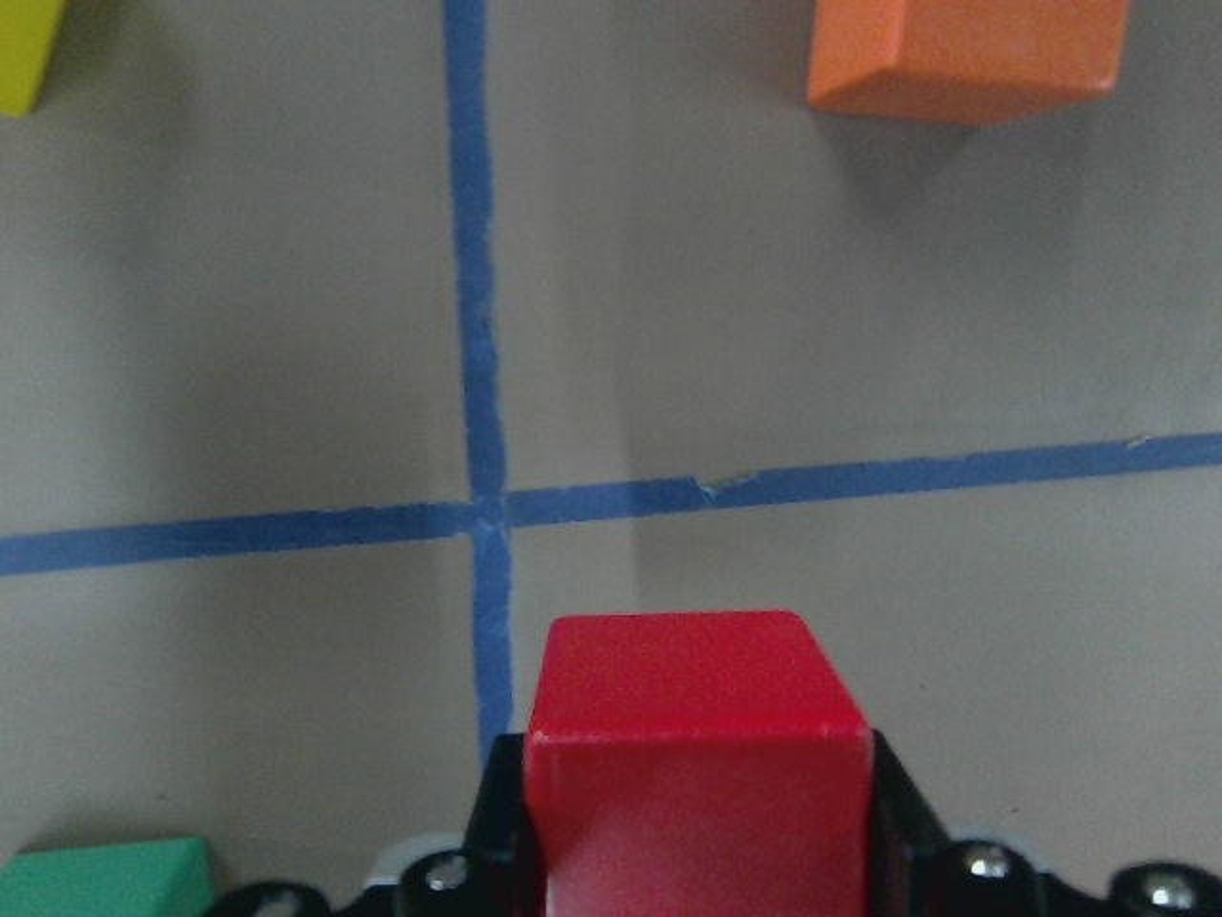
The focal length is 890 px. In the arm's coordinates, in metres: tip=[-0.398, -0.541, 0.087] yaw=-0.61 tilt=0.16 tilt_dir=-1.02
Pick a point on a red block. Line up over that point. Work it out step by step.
Red block: pixel (701, 749)
Spot straight below the gripper: (684, 779)
Offset right in the picture ≈ -0.002 m
Offset up in the picture ≈ 0.017 m
Picture right, in the arm's axes = (cos(yaw), sin(yaw)) = (cos(-0.61), sin(-0.61)) = (0.820, -0.573)
Picture up, in the arm's axes = (-sin(yaw), cos(yaw)) = (0.573, 0.820)
Move = offset right × picture right + offset up × picture up = -0.002 × (0.820, -0.573) + 0.017 × (0.573, 0.820) = (0.008, 0.015) m
Target = tip + move = (-0.398, -0.541) + (0.008, 0.015) = (-0.390, -0.526) m
Distance to move = √(0.008² + 0.015²) = 0.017 m
Lined up before the move (within 0.02 m)? 0.017 < 0.02, so yes
